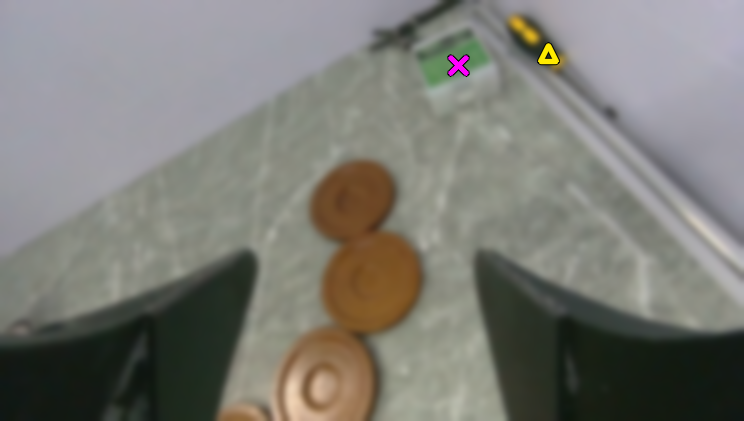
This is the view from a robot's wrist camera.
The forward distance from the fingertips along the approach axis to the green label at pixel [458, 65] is 345 mm.
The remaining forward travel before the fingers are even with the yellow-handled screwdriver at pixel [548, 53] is 360 mm.
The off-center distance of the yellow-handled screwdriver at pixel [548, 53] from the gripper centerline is 211 mm to the right.
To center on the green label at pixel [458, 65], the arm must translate right.
